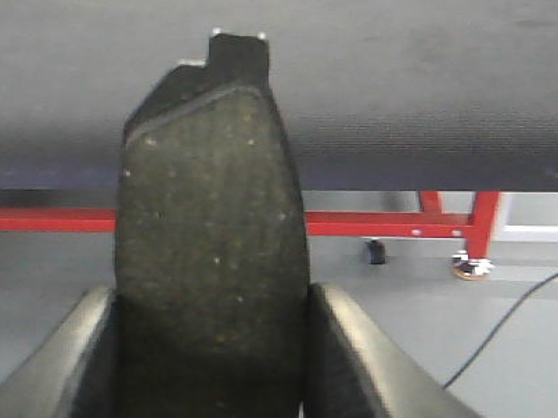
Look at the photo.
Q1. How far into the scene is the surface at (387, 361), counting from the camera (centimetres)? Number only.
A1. 9.9

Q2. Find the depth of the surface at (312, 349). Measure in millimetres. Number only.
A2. 120

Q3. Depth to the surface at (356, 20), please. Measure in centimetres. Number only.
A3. 79.6

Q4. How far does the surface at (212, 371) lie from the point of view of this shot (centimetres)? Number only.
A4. 12.0

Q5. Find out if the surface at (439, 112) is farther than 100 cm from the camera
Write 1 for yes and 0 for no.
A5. 0

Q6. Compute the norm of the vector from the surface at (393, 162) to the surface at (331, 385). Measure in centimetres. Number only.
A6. 54.9

